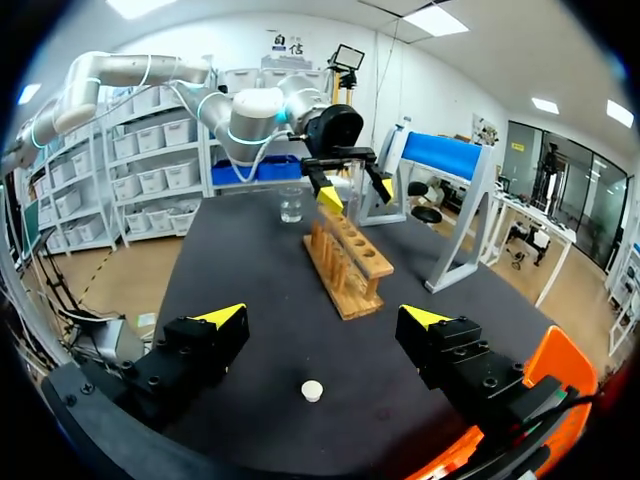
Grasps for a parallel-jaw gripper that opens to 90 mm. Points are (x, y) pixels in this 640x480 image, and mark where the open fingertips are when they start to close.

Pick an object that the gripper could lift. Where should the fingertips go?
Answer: [[293, 394], [330, 393]]

